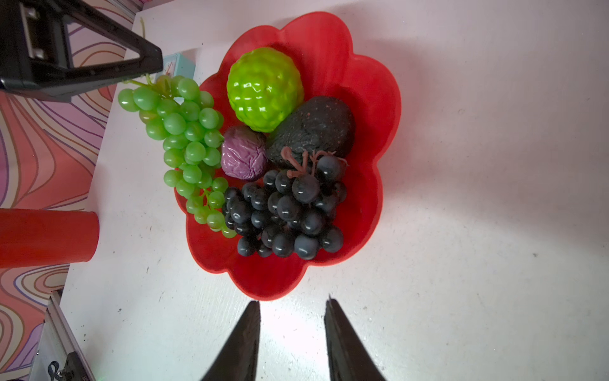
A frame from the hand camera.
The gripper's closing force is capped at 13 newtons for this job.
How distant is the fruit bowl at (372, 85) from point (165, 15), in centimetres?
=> 52.4 cm
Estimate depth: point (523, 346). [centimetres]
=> 14.2 cm
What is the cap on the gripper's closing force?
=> The closing force is capped at 13 newtons.
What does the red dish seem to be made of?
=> It seems to be made of plastic.
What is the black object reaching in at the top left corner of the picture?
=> It appears to be part of another robot gripper.
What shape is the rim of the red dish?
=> Scalloped, like a flower
